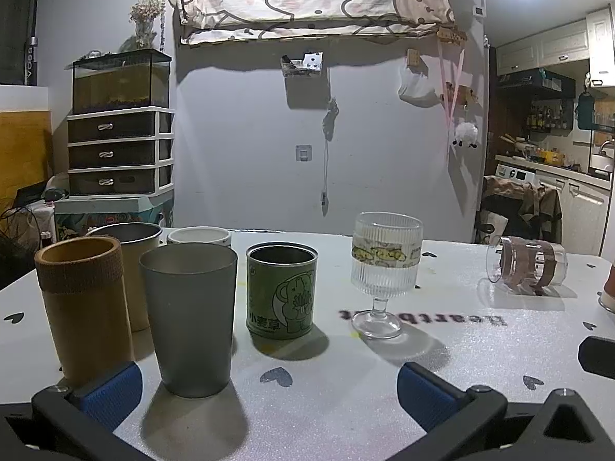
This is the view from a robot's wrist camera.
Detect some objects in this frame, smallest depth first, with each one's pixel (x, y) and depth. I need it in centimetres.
- brown paper cup: [81, 279], 25.3 cm
- metal cup: [189, 288], 25.9 cm
- clear glass cup: [386, 250], 35.3 cm
- green can: [281, 276], 36.6 cm
- white cup: [214, 235], 37.9 cm
- metal cup: [136, 239], 39.7 cm
- clear glass cup: [517, 262], 49.3 cm
- glass fish tank: [139, 78], 105.3 cm

